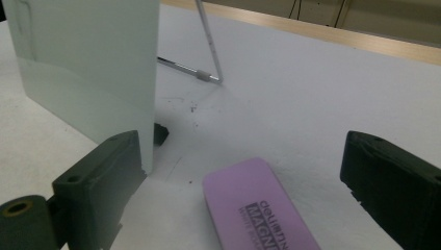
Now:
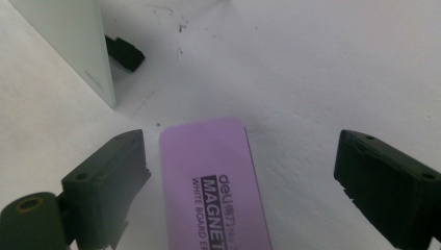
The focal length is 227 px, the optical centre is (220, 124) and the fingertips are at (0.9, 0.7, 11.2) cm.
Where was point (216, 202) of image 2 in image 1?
[263, 223]
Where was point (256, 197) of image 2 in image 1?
[294, 213]
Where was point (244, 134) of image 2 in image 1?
[269, 169]
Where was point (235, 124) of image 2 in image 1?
[260, 163]
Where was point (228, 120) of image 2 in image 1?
[253, 160]
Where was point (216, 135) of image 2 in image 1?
[248, 172]
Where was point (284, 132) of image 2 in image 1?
[295, 169]
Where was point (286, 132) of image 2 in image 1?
[297, 169]
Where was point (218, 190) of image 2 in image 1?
[262, 213]
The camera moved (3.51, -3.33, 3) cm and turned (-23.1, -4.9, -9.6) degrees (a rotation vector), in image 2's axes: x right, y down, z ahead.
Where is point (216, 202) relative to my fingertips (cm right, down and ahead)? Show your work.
Match in image 1: (263, 223)
Lens distortion: small
With the camera's turn undone = (263, 223) rotated by (23.1, 4.9, 9.6) degrees = (270, 134)
Disparity in y = 134 - 202 = -68 px
Pixels from centre = 134 - 124 = 10 px
Depth = (focal length × move down - pixels from centre × move ahead) / disparity = (227 × (-3.33) - 10 × 3) / (-68) = (-755.91 - 30) / (-68) = -785.91 / (-68) = 11.6 cm
Right of the camera = (x - centre x) × depth / focal length = (216 - 220) × 11.6 / 227 = -0.2 cm
Down from the camera = (y - centre y) × depth / focal length = (202 - 124) × 11.6 / 227 = 4.0 cm
Offset = (right, down, depth) - fingertips = (-0.2, 4.0, 11.6) - (0.9, 0.7, 11.2) = (-1.1, 3.3, 0.4) cm
Between the fingers? no
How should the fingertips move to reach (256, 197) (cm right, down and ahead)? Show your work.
Match in image 1: (294, 213)
Lens distortion: small
With the camera's turn undone = (294, 213) rotated by (23.1, 4.9, 9.6) degrees = (302, 131)
Disparity in y = 131 - 197 = -66 px
Pixels from centre = 131 - 124 = 7 px
Depth = (focal length × move down - pixels from centre × move ahead) / disparity = (227 × (-3.33) - 7 × 3) / (-66) = (-755.91 - 21) / (-66) = -776.91 / (-66) = 11.8 cm
Right of the camera = (x - centre x) × depth / focal length = (256 - 220) × 11.8 / 227 = 1.9 cm
Down from the camera = (y - centre y) × depth / focal length = (197 - 124) × 11.8 / 227 = 3.8 cm
Offset = (right, down, depth) - fingertips = (1.9, 3.8, 11.8) - (0.9, 0.7, 11.2) = (1.0, 3.1, 0.6) cm
Between the fingers? no
